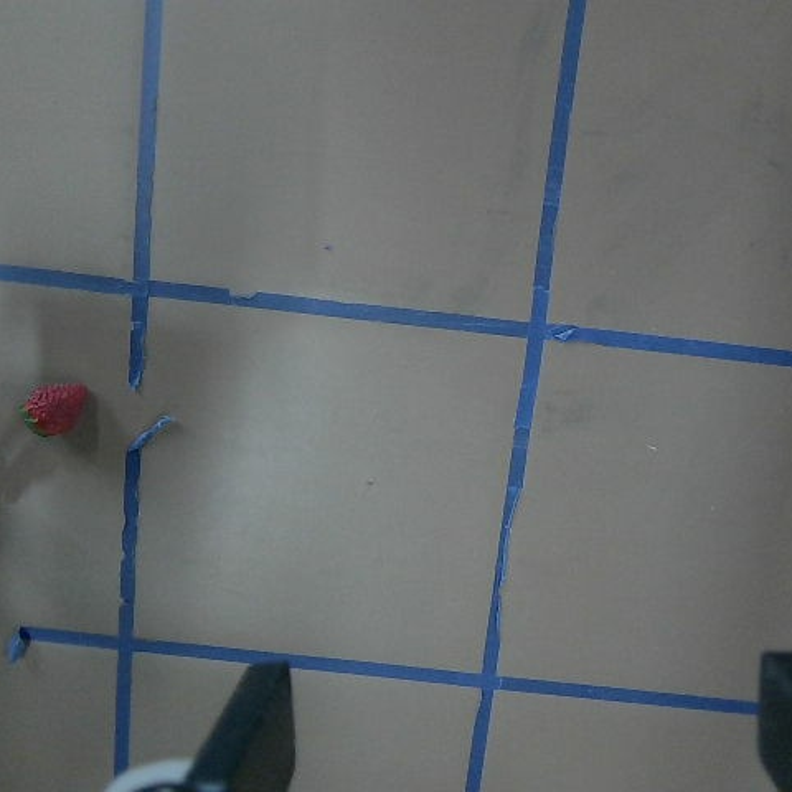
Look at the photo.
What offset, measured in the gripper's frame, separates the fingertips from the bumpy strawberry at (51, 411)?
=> Left: 26.0 centimetres, then up: 1.9 centimetres, then forward: 29.6 centimetres
